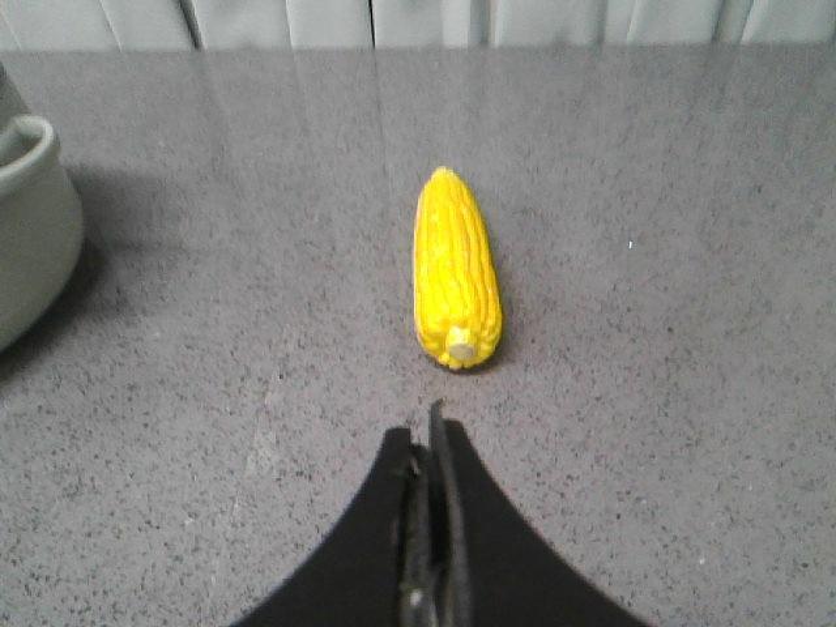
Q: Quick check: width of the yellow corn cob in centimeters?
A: 4.7
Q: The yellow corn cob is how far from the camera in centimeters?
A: 35.8
